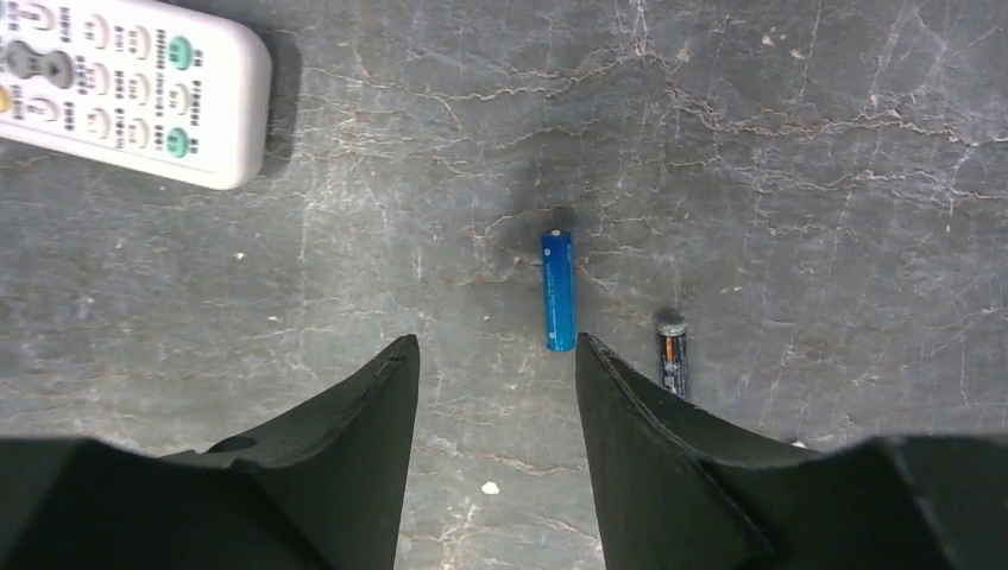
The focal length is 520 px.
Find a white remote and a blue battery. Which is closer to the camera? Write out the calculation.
White remote: pixel (134, 76), depth ~ 14.5 cm
Blue battery: pixel (558, 246), depth ~ 17.4 cm
Comparison: 14.5 < 17.4
Closer to the camera: white remote
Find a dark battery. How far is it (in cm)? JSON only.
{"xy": [669, 321], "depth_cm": 18.9}
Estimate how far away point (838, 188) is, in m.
0.173
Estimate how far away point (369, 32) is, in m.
0.161
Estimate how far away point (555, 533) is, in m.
0.225
